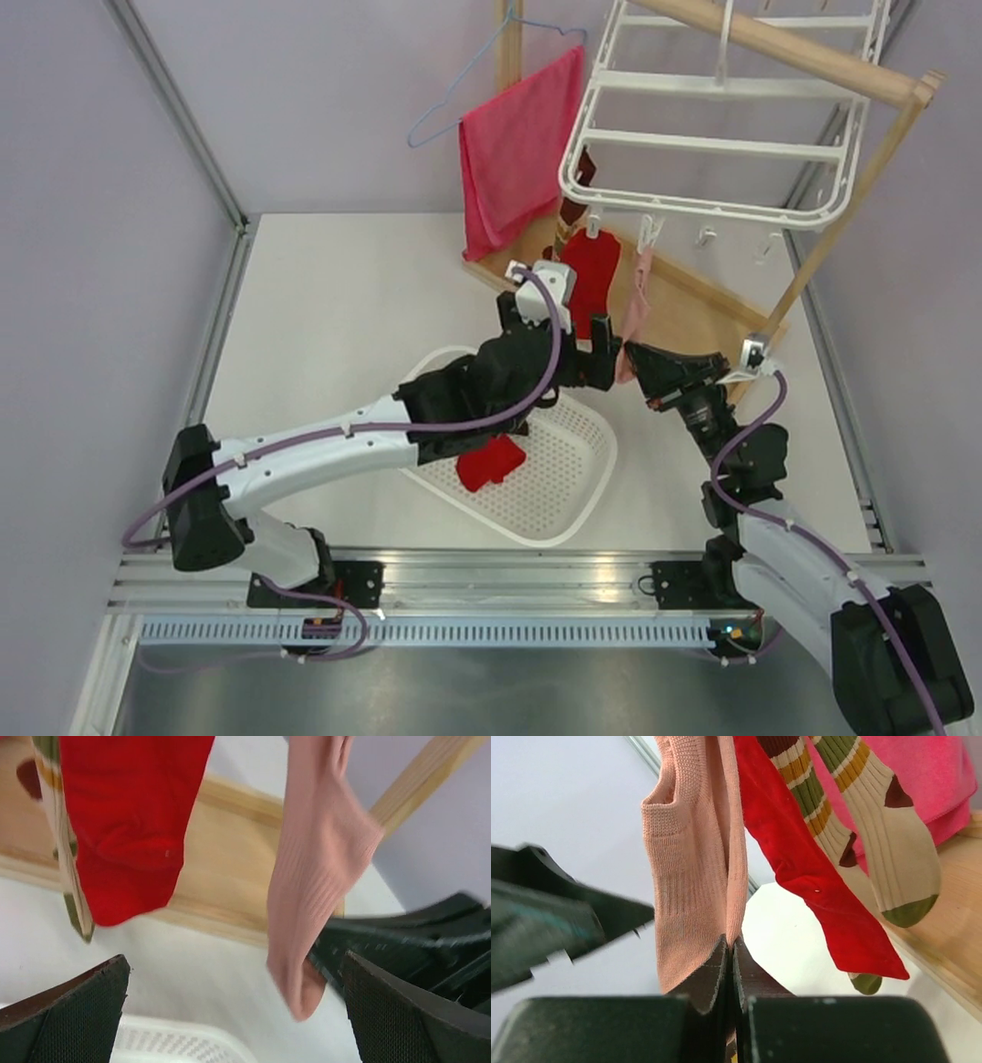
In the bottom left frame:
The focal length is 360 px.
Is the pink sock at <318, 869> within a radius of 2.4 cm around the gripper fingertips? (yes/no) no
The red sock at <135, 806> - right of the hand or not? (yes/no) no
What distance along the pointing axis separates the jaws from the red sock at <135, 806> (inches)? 4.8
